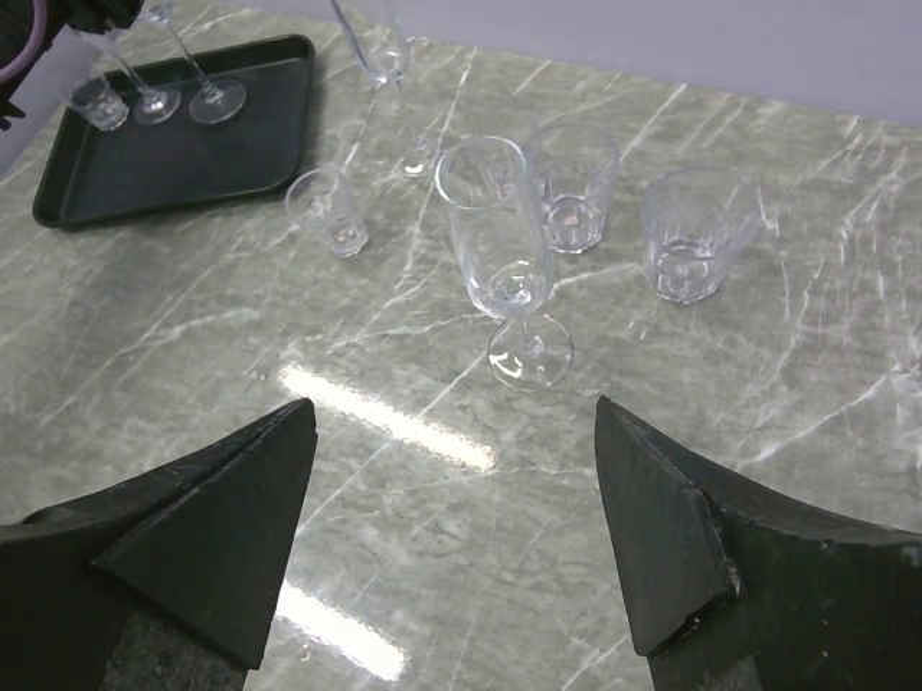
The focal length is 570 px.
The short faceted tumbler at (699, 212) is approximately 9.6 cm in width.
The short faceted tumbler at (699, 212) has a depth from the camera of 51.8 cm.
The estimated depth of the tray from the camera is 69.1 cm.
Between the tray at (136, 169) and the short faceted tumbler at (699, 212), the distance is 65.3 cm.
